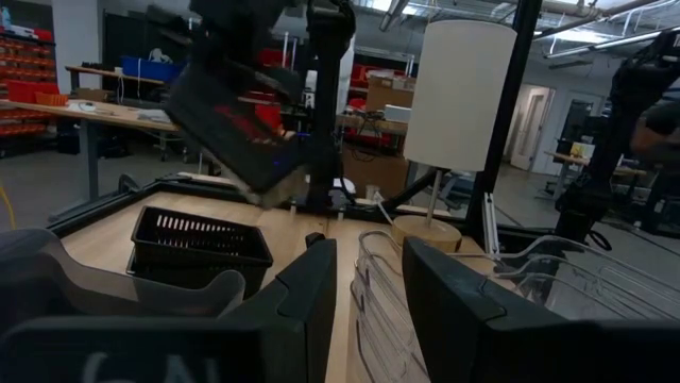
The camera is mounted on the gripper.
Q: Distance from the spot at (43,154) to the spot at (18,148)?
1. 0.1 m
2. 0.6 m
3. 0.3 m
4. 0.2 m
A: 4
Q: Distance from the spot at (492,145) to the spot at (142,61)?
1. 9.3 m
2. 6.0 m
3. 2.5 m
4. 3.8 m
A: 4
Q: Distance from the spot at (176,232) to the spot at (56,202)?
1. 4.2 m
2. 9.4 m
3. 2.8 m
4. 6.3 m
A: 3
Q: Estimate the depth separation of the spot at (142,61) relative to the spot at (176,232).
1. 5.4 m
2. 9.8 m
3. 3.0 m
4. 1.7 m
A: 3
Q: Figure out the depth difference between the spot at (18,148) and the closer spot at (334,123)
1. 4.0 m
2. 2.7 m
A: 2
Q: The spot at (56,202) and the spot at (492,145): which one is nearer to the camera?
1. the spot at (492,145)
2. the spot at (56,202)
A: 1
